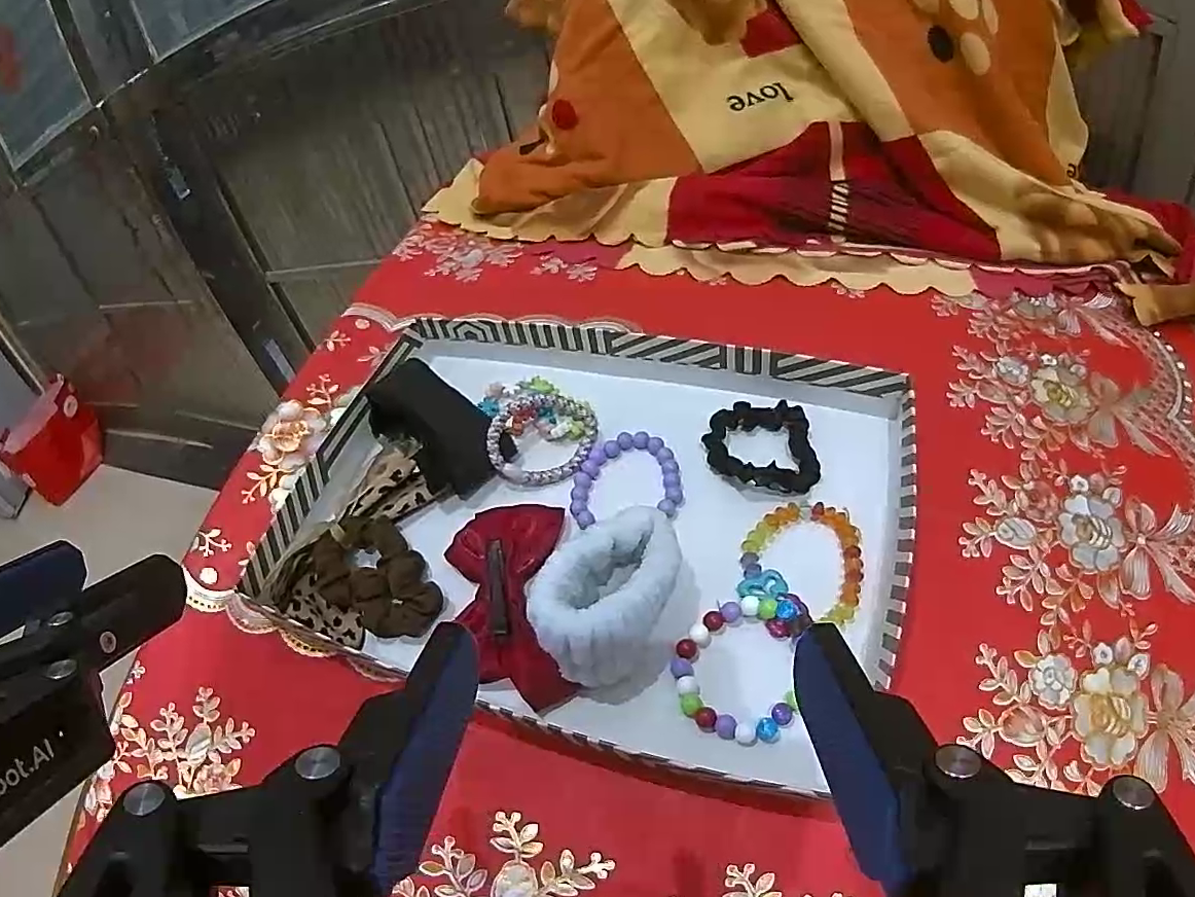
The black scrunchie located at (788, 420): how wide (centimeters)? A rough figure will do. ~6 centimetres
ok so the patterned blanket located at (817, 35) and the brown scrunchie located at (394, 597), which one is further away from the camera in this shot the patterned blanket
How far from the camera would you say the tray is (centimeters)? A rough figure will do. ~40 centimetres
